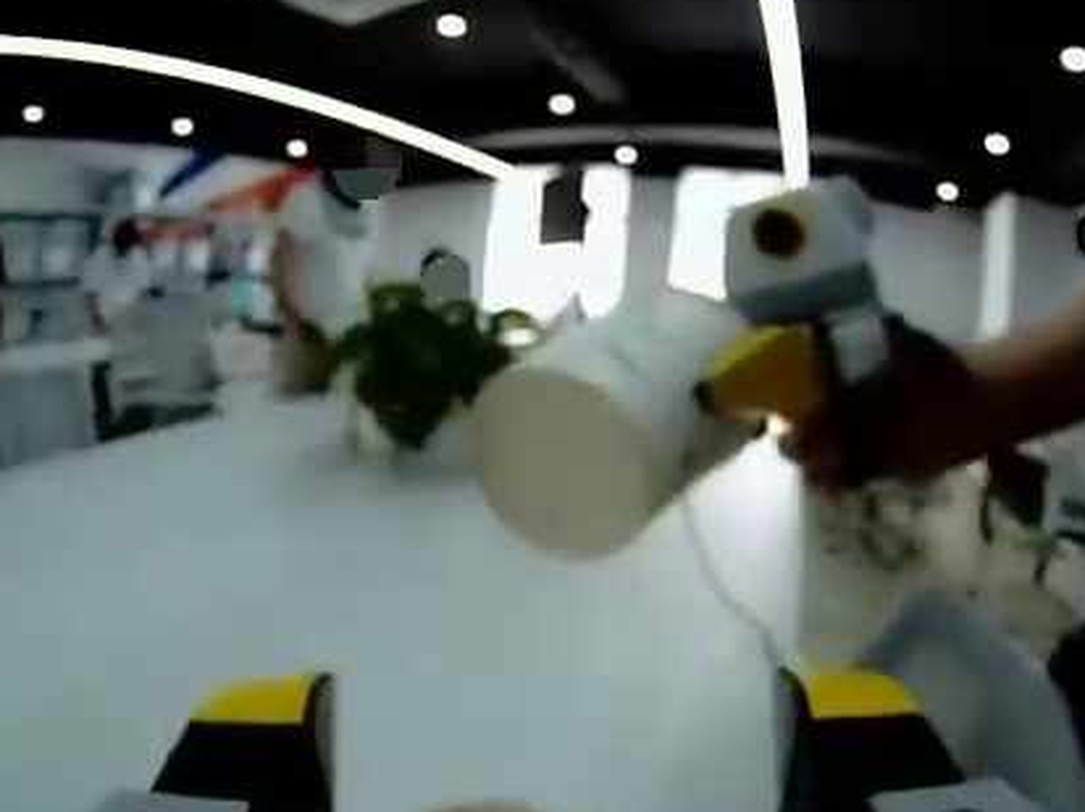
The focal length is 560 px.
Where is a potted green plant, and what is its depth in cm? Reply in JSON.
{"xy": [421, 356], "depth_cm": 80.2}
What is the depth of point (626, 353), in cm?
14.8
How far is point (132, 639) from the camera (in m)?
0.383
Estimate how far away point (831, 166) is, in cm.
437.3
